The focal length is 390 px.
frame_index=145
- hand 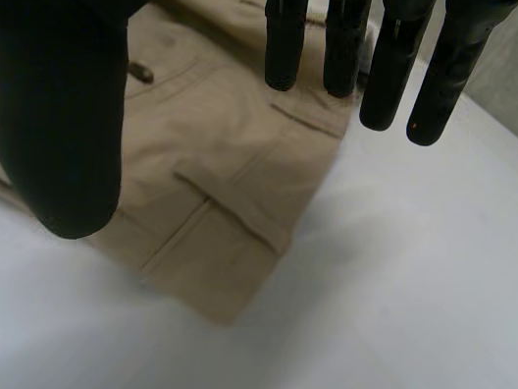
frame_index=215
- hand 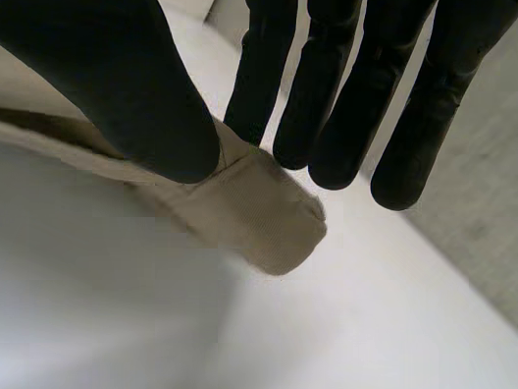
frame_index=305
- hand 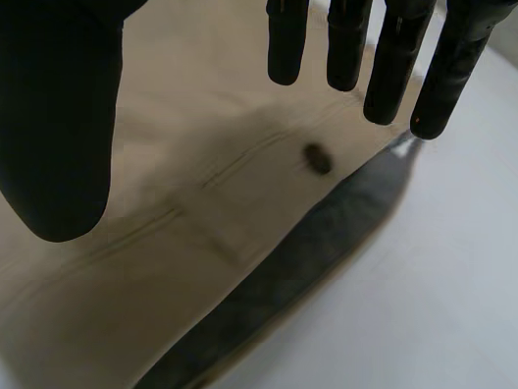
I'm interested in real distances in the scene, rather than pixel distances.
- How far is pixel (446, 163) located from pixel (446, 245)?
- 94 mm
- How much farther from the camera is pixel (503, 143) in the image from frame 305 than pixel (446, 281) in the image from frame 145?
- 151 mm
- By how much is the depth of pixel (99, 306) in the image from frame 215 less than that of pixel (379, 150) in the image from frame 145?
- 56 mm
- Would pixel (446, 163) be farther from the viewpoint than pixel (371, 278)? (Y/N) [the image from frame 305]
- Y
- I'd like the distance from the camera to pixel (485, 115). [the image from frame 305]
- 408 mm
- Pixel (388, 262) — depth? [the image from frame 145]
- 218 mm
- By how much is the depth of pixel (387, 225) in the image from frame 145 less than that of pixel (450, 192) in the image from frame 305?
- 43 mm
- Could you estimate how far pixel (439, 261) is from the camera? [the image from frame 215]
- 619 mm
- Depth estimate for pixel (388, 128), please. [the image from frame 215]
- 696 mm
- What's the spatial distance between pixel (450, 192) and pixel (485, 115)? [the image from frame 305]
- 181 mm
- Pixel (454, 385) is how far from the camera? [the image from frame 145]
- 172 mm
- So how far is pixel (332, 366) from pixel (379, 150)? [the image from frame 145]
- 191 mm
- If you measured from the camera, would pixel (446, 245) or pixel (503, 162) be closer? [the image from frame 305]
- pixel (446, 245)
